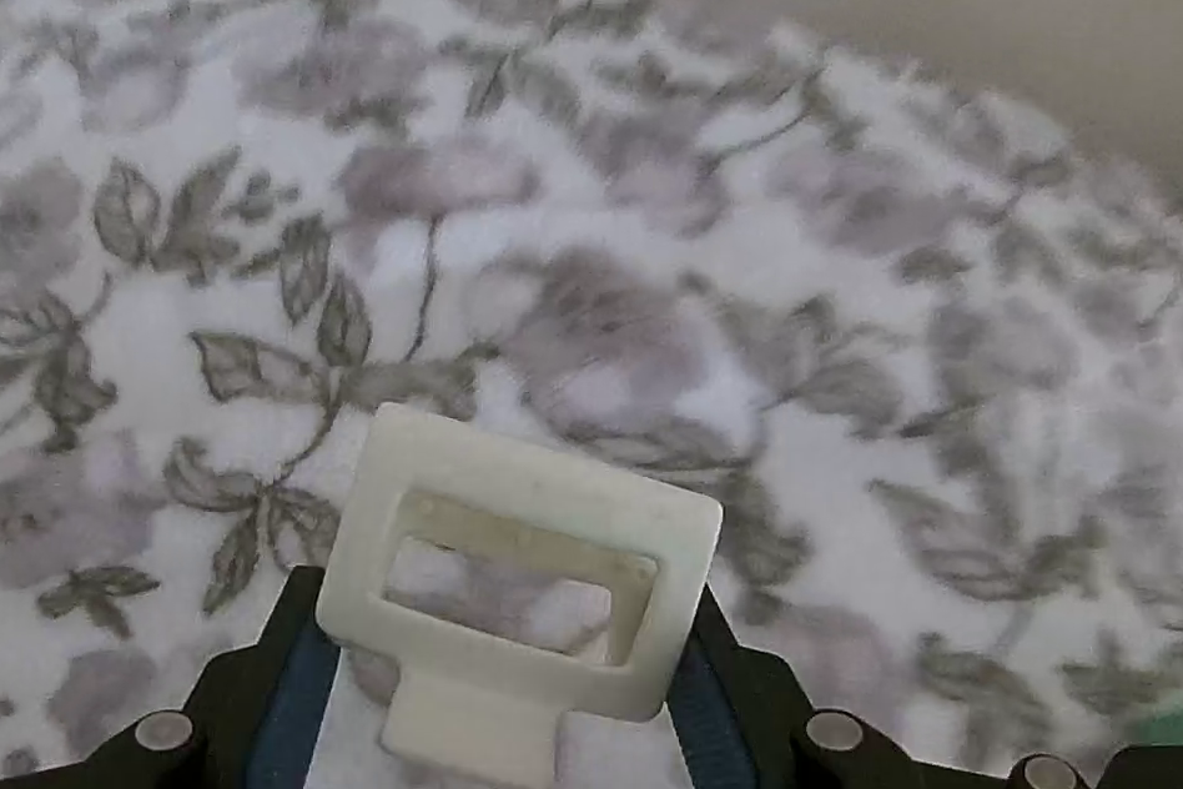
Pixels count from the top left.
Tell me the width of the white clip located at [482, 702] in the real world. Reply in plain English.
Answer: A gripper closing on the white clip located at [482, 702] needs an opening of about 5.2 cm.
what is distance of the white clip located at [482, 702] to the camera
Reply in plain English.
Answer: The z-distance from the camera to the white clip located at [482, 702] is 9.8 cm.
